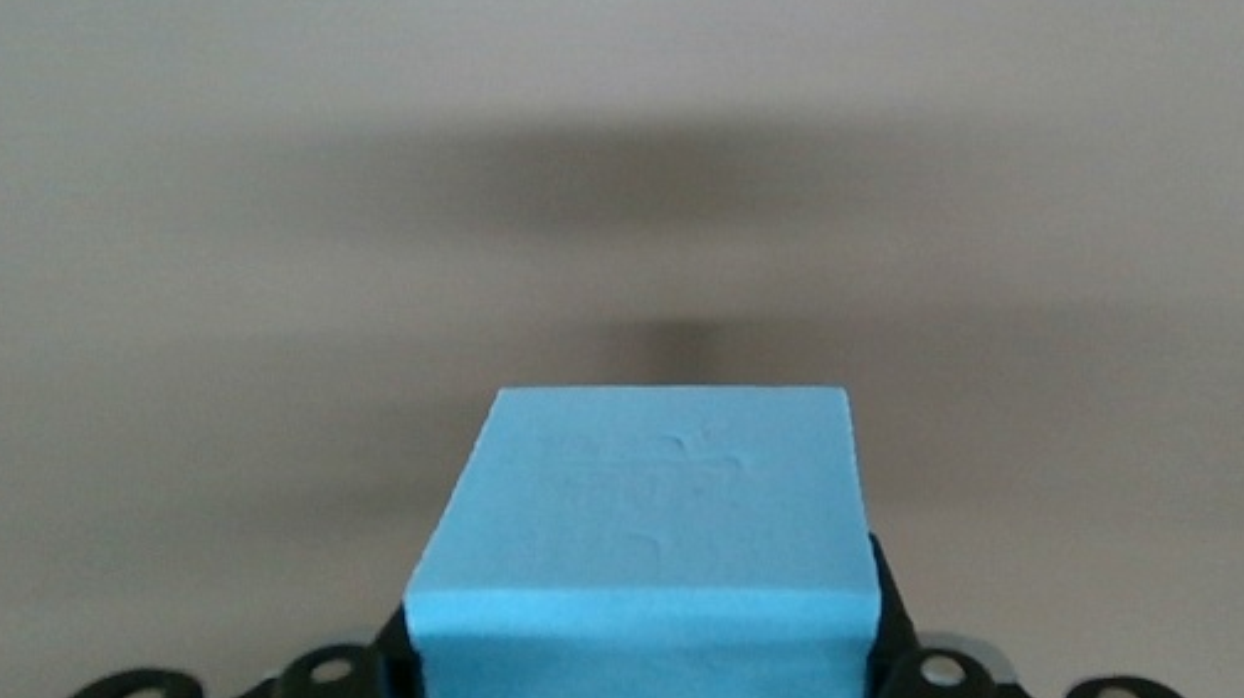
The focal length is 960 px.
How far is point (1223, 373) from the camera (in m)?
0.27
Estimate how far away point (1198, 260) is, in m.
0.26
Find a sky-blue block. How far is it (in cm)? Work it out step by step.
Location: (642, 600)
Opposite edges: (408, 591), (877, 591)
Size in pixels = 877 - 408 = 469 px
True size: about 5.9 cm
Depth = focal length * true size / size in pixels = 960 * 5.9 / 469 = 12.1 cm
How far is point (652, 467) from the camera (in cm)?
14.7
